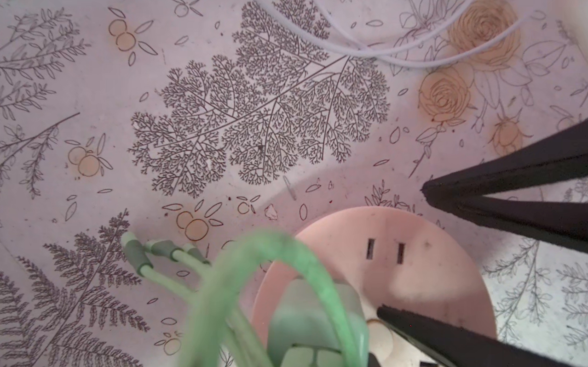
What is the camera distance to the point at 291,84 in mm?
160

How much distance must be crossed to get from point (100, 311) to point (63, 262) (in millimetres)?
28

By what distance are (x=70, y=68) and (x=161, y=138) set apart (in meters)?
0.06

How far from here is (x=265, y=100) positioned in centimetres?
15.9

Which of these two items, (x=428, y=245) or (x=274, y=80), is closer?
(x=428, y=245)

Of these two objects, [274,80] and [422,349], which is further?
[274,80]

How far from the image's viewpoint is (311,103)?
15.9 cm

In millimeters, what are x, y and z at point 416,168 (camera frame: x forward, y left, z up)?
(154, -63, 7)

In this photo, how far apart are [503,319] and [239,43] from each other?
0.19 meters

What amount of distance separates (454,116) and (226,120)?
0.385 ft

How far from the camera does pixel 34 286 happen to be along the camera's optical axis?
154 mm

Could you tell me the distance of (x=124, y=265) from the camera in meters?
0.15

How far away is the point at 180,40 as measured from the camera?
0.16 metres

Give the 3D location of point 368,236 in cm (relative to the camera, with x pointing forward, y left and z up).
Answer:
(12.3, -3.0, -2.0)

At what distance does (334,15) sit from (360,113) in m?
0.05

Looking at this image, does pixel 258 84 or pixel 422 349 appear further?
pixel 258 84

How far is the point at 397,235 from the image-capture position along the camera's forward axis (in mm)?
122

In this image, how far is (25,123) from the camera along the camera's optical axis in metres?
0.16

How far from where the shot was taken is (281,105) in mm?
159

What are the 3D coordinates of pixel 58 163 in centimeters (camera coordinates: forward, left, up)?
(15.9, 11.3, 0.9)

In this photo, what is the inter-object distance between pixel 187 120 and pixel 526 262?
0.18 meters
